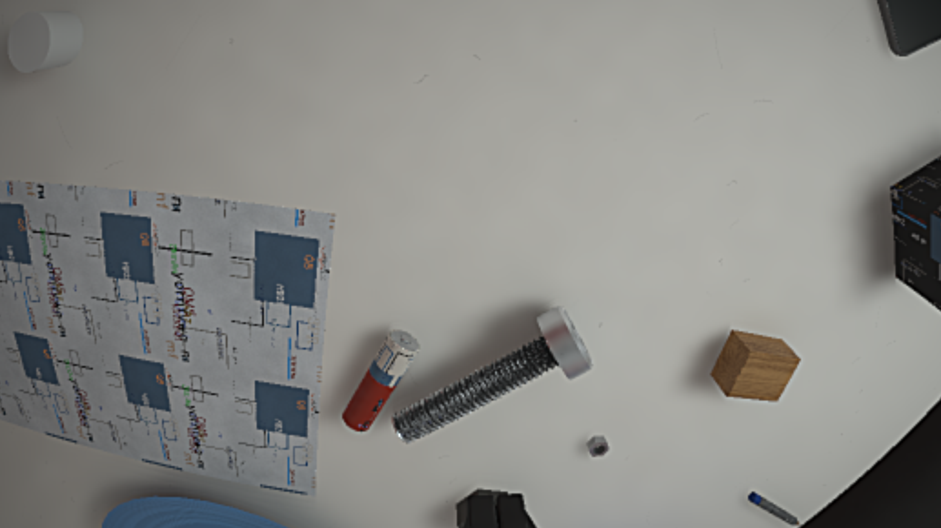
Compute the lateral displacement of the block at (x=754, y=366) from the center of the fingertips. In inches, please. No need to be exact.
For the block at (x=754, y=366): 7 inches to the right.
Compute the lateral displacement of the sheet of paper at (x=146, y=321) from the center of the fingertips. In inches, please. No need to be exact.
For the sheet of paper at (x=146, y=321): 7 inches to the left.
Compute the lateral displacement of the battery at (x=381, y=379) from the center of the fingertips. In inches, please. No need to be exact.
For the battery at (x=381, y=379): 2 inches to the left.
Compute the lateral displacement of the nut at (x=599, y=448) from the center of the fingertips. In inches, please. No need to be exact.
For the nut at (x=599, y=448): 4 inches to the right.
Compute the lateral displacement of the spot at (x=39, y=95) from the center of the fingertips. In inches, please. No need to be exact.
For the spot at (x=39, y=95): 9 inches to the left.
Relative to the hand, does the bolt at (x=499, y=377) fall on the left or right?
Easy: right.
